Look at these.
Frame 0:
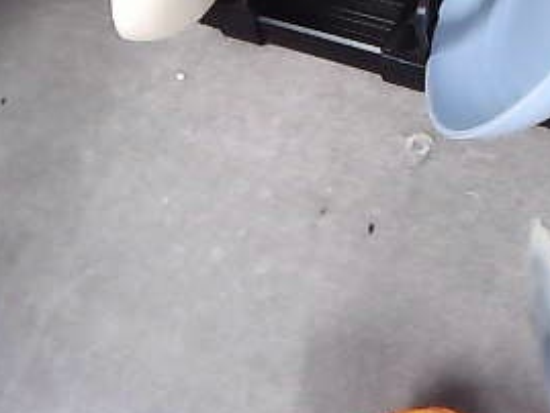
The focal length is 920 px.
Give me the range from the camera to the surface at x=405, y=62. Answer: roughly 418 millimeters
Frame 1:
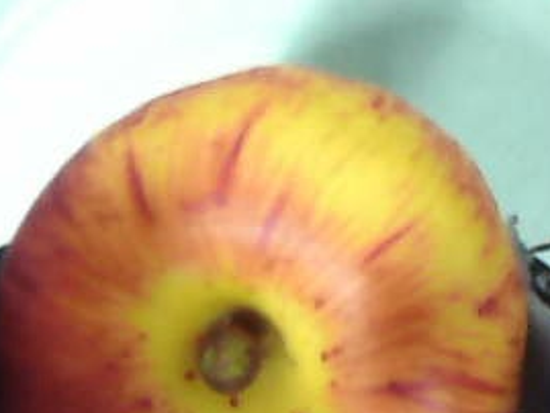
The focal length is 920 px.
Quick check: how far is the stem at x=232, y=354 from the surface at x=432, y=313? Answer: roughly 23 millimeters
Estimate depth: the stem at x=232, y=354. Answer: roughly 106 millimeters
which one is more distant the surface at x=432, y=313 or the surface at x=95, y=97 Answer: the surface at x=95, y=97
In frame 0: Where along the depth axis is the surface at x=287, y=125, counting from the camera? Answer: roughly 452 millimeters
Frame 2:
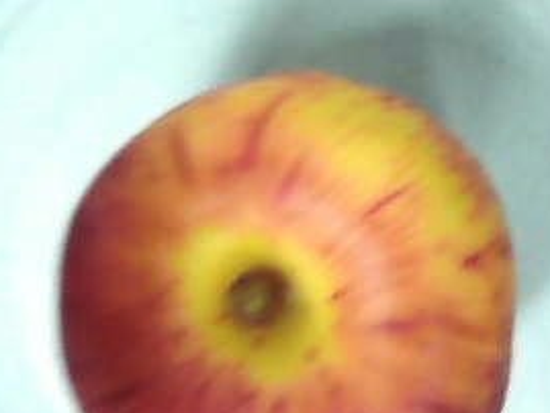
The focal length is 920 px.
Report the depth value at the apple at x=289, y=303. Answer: roughly 126 millimeters
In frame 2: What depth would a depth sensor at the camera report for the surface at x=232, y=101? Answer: roughly 131 millimeters
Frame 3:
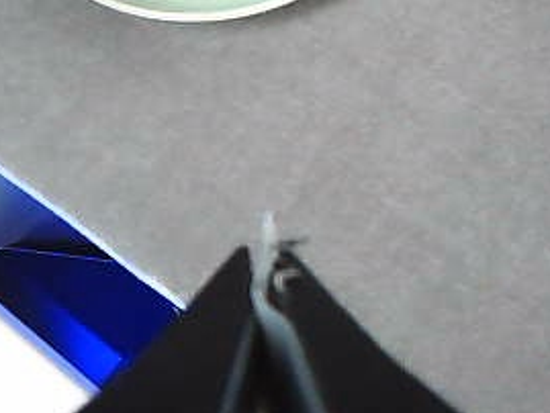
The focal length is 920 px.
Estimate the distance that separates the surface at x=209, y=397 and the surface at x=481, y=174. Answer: roughly 299 millimeters
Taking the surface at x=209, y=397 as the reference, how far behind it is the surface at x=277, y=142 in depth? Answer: roughly 296 millimeters
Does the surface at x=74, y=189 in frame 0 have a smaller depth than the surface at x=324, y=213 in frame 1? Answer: no
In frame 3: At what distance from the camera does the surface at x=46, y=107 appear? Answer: roughly 399 millimeters
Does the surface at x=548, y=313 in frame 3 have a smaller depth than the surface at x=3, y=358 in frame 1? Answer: no
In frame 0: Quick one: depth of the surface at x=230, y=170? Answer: roughly 454 millimeters
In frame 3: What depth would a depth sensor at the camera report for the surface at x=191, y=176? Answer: roughly 388 millimeters
